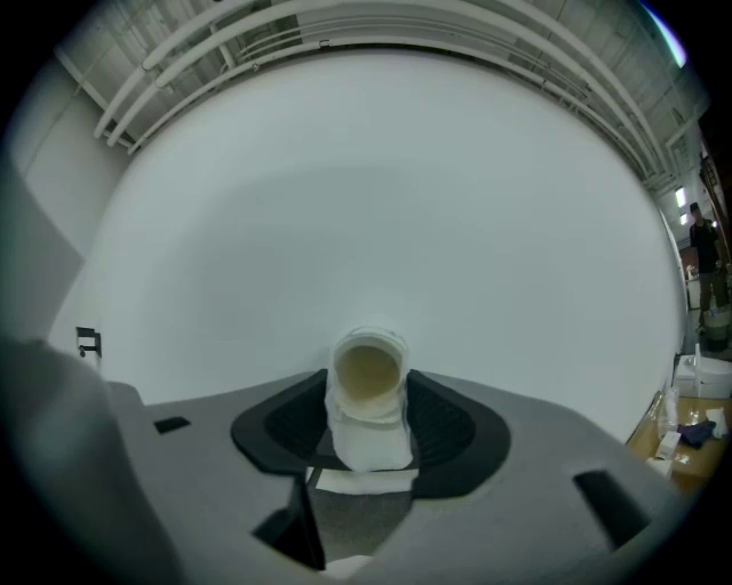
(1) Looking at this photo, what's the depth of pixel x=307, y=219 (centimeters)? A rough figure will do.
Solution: It's 21 cm away.
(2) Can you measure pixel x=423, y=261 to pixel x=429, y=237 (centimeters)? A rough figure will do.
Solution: That's roughly 3 cm.
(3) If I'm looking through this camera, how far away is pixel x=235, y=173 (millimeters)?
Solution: That's 240 mm.
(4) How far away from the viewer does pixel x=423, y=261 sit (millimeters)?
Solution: About 202 mm from the camera.
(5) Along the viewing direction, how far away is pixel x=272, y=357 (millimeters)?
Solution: Pixel x=272, y=357 sits about 188 mm away.
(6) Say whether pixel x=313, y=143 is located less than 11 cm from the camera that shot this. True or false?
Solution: False.
